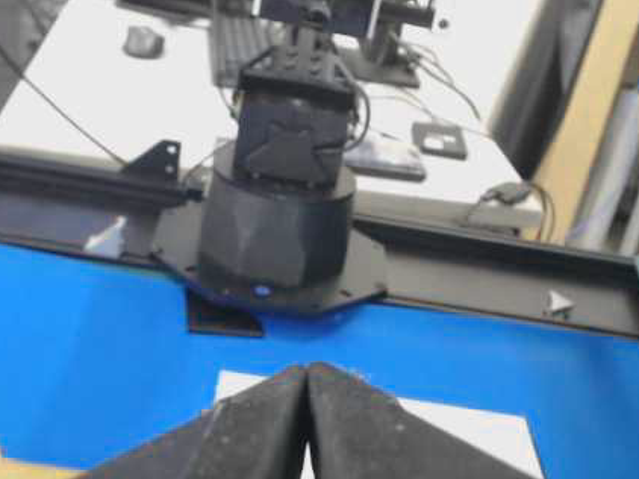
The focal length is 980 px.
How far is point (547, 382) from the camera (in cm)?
75.4
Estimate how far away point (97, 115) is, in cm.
120.1
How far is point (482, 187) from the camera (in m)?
1.315
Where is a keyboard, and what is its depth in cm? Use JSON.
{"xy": [235, 41], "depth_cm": 151.7}
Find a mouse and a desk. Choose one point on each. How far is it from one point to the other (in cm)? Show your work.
Mouse: at (144, 37), depth ~ 144.5 cm
Desk: at (112, 79), depth ~ 132.0 cm
Gap in the image plane ~ 9.9 cm
Depth gap = 144.5 - 132.0 = 12.5 cm
Total distance = sqrt(gap in the image plane**2 + depth gap**2) = sqrt(9.9**2 + 12.5**2) = 15.9 cm
